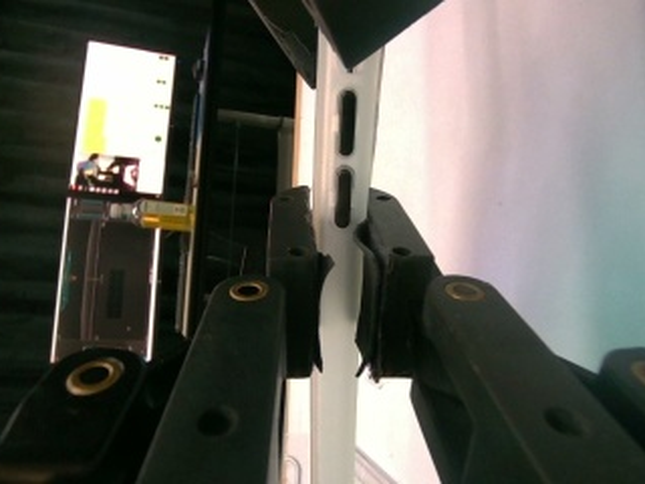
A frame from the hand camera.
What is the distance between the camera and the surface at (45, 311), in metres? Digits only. 1.8
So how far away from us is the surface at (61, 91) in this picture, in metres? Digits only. 2.0
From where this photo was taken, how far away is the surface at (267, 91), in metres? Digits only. 2.3
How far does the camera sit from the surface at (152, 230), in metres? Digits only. 1.6
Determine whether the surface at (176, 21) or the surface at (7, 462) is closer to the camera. surface at (7, 462)
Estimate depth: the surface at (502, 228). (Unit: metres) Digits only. 0.2
